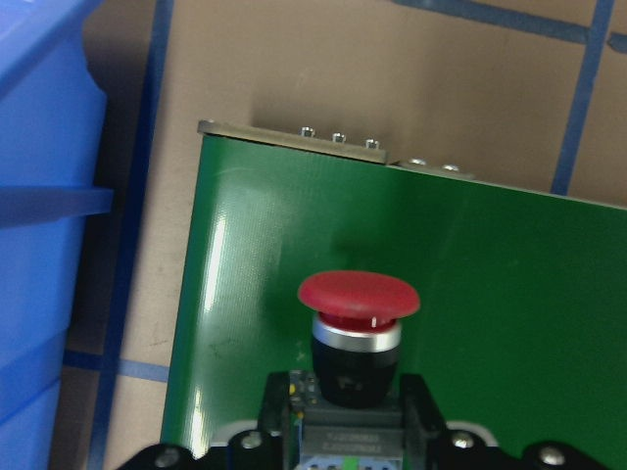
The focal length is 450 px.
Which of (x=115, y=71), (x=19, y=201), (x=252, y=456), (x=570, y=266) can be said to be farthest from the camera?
(x=115, y=71)

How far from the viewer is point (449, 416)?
0.670 ft

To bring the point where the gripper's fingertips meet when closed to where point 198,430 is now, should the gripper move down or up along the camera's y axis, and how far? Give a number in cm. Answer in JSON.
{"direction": "down", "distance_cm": 2.9}

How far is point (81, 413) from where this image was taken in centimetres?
27.4

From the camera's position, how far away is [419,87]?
0.841 feet

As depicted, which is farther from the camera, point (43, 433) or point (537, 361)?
point (43, 433)

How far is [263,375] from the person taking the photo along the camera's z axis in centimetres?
20.1

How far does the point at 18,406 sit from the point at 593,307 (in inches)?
10.98

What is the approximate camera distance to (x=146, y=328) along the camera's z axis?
269 millimetres

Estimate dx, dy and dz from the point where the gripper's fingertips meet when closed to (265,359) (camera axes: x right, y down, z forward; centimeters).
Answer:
(-3.5, -0.3, 4.1)

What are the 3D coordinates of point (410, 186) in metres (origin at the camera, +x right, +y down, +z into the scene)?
(0.040, -0.021, 0.193)

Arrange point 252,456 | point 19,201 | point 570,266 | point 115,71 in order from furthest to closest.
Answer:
point 115,71 > point 570,266 > point 19,201 > point 252,456

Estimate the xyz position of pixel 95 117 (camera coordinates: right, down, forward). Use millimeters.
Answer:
(-116, -63, 238)

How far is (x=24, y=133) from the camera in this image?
179 mm

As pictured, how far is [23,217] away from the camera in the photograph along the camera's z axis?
18.0 centimetres

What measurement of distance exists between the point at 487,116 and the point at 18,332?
266 millimetres

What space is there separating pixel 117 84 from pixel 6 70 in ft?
0.347

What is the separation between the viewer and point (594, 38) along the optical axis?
254 mm

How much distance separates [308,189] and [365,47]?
109 mm

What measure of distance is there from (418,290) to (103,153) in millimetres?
190

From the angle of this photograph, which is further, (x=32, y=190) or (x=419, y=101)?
(x=419, y=101)

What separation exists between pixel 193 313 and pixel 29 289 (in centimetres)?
8.2

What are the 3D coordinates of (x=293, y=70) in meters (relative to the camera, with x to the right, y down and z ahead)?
(-0.013, -0.093, 0.254)

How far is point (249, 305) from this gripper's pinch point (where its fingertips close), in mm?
63

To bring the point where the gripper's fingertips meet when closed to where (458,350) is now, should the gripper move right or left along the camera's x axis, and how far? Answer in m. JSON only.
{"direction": "right", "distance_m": 0.051}

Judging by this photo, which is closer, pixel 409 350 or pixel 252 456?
pixel 252 456

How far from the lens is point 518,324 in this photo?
0.201 metres
